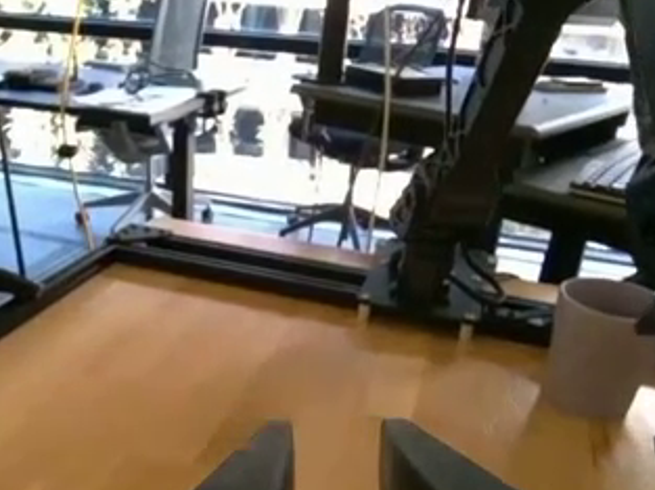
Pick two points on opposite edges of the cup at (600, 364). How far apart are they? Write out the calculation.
Real size ≈ 12.2 cm
Endpoints: (592, 416), (614, 282)
Size in pixels = √((614 - 592)² + (416 - 282)²) = 136 px
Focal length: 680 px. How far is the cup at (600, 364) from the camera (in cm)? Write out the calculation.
Distance from the camera = focal length · real size / size in pixels = 680 · 12.2 / 136 = 61.0 cm
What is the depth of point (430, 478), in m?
0.081
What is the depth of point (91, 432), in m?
0.523
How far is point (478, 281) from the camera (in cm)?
75.9
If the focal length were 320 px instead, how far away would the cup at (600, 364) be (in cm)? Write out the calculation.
Distance from the camera = focal length · real size / size in pixels = 320 · 12.2 / 136 = 28.7 cm
